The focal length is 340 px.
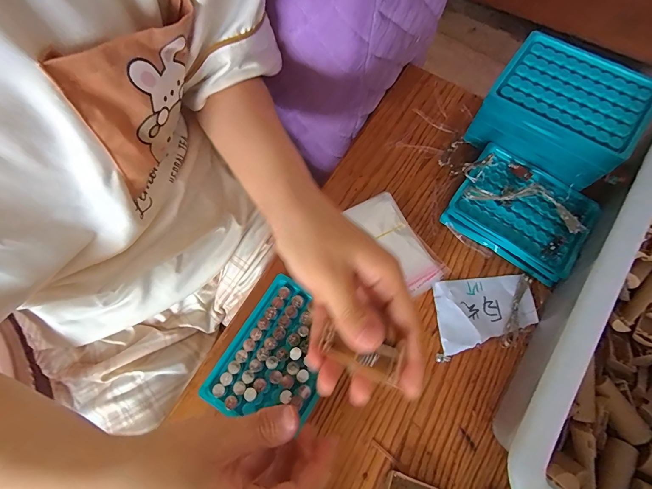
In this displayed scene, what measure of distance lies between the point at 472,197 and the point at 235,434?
0.293 meters

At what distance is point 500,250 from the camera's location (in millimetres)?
348

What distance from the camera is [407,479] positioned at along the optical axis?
292mm

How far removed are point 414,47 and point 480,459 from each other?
43.5 centimetres

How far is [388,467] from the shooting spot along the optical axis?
30.0 cm

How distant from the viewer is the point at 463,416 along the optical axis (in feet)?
1.026

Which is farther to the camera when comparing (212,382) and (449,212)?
(449,212)

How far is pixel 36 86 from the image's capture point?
0.574 feet

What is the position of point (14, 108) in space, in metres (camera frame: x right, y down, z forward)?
(-0.166, -0.072, 0.179)

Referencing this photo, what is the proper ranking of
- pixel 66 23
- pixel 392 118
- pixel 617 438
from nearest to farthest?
pixel 66 23 → pixel 617 438 → pixel 392 118

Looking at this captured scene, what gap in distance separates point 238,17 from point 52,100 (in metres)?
0.142

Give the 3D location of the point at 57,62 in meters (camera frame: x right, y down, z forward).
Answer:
(-0.138, -0.094, 0.173)

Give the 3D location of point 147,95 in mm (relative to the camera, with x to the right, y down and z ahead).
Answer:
(-116, -97, 219)

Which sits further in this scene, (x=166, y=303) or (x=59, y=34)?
(x=166, y=303)

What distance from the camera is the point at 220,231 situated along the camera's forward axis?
345mm

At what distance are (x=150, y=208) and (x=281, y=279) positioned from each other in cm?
13.2

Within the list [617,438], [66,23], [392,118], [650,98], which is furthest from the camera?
[392,118]

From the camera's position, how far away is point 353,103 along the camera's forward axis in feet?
1.154

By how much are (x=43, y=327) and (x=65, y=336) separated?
0.031 metres

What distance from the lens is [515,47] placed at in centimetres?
103.6

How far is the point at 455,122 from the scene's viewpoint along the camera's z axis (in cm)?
39.9

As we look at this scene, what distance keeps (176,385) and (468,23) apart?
130.0 cm

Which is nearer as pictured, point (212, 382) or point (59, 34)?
point (59, 34)
